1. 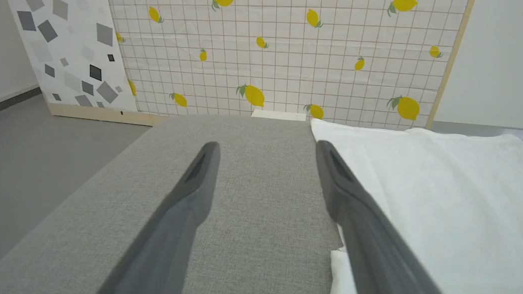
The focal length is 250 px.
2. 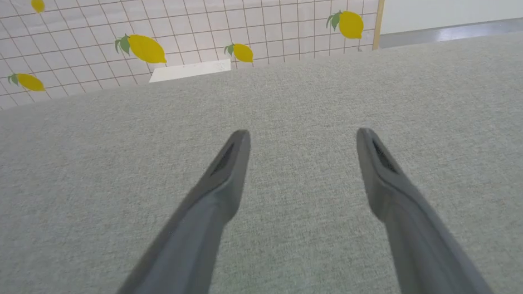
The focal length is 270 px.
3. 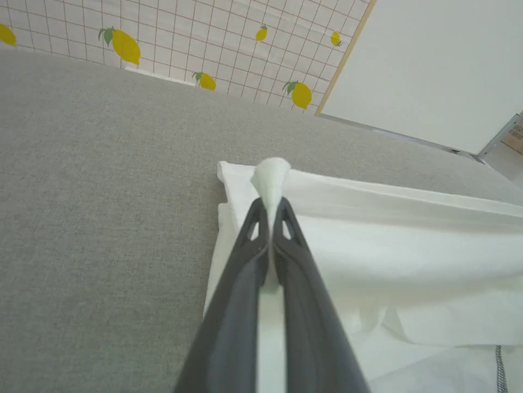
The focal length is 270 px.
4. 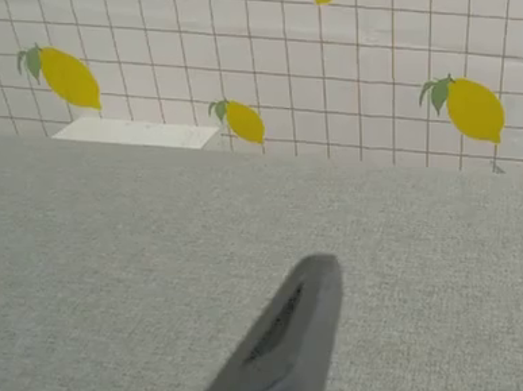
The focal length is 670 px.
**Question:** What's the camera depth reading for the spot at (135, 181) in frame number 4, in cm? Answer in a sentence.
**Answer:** Seen from the camera, the spot at (135, 181) in frame number 4 lies at a depth of 41.6 cm.

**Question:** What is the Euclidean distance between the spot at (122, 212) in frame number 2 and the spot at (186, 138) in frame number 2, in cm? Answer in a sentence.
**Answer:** A straight line from the spot at (122, 212) in frame number 2 to the spot at (186, 138) in frame number 2 would be 7.1 cm long.

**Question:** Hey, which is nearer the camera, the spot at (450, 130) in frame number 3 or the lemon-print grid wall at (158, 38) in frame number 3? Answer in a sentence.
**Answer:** Between the spot at (450, 130) in frame number 3 and the lemon-print grid wall at (158, 38) in frame number 3, the one more in the foreground is the lemon-print grid wall at (158, 38) in frame number 3.

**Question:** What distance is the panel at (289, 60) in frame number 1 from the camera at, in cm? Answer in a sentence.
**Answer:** The panel at (289, 60) in frame number 1 appears at a camera distance of 91.6 cm.

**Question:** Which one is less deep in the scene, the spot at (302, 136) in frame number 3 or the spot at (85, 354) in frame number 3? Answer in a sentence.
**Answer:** Of the spot at (302, 136) in frame number 3 and the spot at (85, 354) in frame number 3, the lower depth value goes to the spot at (85, 354) in frame number 3.

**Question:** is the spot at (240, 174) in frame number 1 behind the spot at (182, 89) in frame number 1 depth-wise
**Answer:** No.

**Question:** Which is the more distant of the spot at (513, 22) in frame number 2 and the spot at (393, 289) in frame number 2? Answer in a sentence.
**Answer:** Of the spot at (513, 22) in frame number 2 and the spot at (393, 289) in frame number 2, the one with the larger depth is the spot at (513, 22) in frame number 2.

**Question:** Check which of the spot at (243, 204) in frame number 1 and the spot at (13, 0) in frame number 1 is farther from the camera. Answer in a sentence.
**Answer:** Of the spot at (243, 204) in frame number 1 and the spot at (13, 0) in frame number 1, the one sitting further away is the spot at (13, 0) in frame number 1.

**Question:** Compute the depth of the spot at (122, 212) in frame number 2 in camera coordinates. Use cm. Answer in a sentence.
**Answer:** The spot at (122, 212) in frame number 2 is at a depth of 18.9 cm.

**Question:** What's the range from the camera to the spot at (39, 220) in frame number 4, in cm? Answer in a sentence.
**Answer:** The distance from the camera to the spot at (39, 220) in frame number 4 is 38.4 cm.

